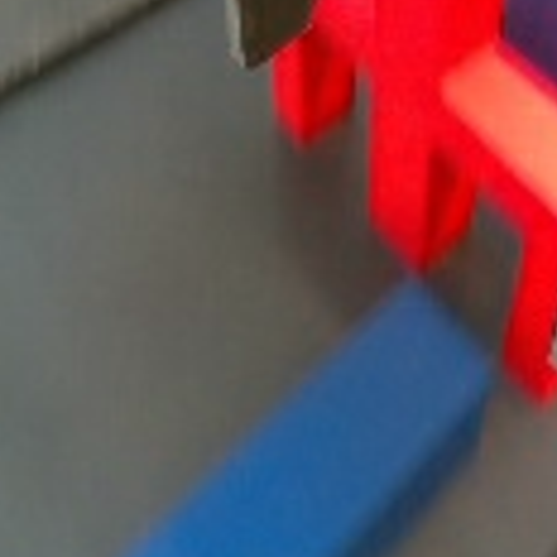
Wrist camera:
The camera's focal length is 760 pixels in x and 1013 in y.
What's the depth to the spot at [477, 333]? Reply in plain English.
About 27.5 centimeters.
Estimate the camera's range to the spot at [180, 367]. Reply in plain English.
The depth is 27.6 centimeters.
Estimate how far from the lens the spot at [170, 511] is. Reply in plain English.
Maybe 24.9 centimeters.
